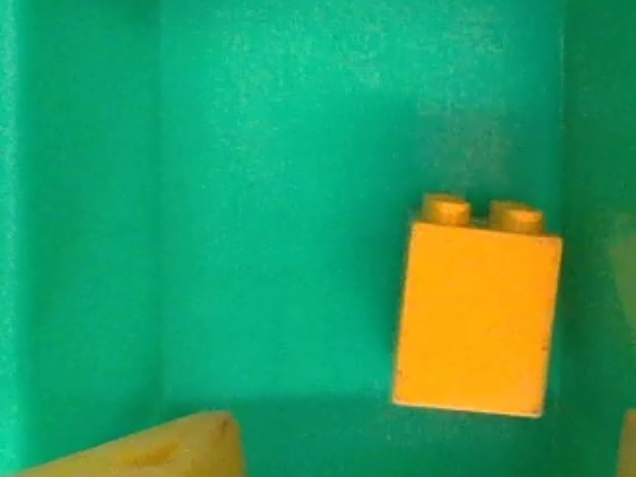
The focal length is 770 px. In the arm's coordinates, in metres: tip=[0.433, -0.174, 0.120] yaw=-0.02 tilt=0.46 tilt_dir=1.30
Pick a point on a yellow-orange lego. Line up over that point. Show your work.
Yellow-orange lego: pixel (476, 311)
Spot straight below the gripper: (391, 337)
Offset right in the picture ≈ 0.017 m
Offset up in the picture ≈ 0.005 m
Picture right, in the arm's axes = (cos(yaw), sin(yaw)) = (cos(-0.02), sin(-0.02)) = (1.000, -0.020)
Picture up, in the arm's axes = (-sin(yaw), cos(yaw)) = (0.020, 1.000)
Move = offset right × picture right + offset up × picture up = 0.017 × (1.000, -0.020) + 0.005 × (0.020, 1.000) = (0.017, 0.005) m
Goal = tip + move = (0.433, -0.174) + (0.017, 0.005) = (0.450, -0.169) m
Distance to move = √(0.017² + 0.005²) = 0.018 m
Lined up already (within 0.02 m)? 0.018 < 0.02, so yes
